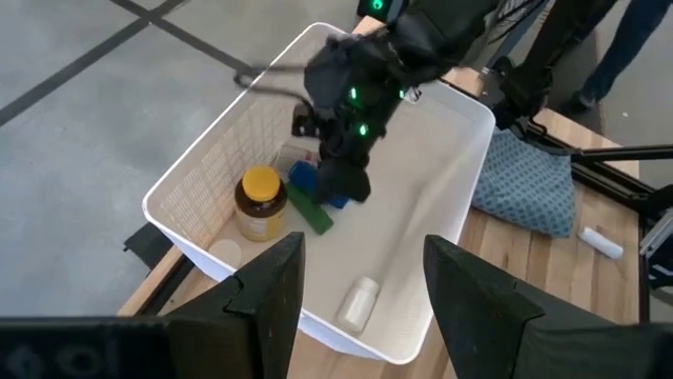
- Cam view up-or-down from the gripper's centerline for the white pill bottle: down
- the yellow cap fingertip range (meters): 0.357
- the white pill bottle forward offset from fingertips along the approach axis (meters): 0.320
